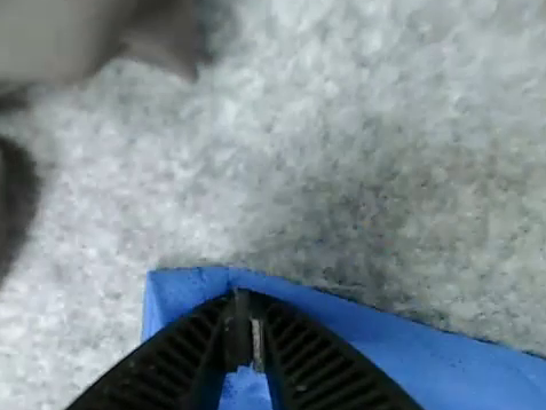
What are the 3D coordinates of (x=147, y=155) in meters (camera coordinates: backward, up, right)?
(-0.115, 0.011, -0.028)

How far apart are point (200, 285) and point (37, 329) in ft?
0.151

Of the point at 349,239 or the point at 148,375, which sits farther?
the point at 349,239

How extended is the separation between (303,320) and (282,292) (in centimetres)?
1.4

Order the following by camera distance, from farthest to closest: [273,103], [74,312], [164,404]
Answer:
[74,312] > [273,103] > [164,404]

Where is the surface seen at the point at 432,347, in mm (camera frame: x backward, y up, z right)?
(-132, -36, 41)

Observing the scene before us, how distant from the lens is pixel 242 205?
0.119m

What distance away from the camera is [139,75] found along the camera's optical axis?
0.108m

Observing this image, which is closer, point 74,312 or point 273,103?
point 273,103

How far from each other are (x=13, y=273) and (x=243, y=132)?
6.7 cm

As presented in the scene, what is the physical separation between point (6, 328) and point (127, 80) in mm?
74

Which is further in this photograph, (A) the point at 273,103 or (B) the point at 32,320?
(B) the point at 32,320

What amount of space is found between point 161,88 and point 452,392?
0.349ft

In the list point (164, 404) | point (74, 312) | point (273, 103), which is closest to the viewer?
point (164, 404)

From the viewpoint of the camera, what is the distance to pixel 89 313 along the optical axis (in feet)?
0.432

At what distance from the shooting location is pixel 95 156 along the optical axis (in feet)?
0.377

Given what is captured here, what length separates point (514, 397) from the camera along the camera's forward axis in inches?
5.42

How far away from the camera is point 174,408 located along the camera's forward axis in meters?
0.089

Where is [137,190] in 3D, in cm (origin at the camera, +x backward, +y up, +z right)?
(-11.8, 0.3, -3.1)

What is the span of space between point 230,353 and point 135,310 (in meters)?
0.029

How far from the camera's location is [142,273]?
0.415ft

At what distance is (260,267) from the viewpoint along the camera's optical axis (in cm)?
12.6

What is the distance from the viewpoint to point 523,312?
0.426 ft
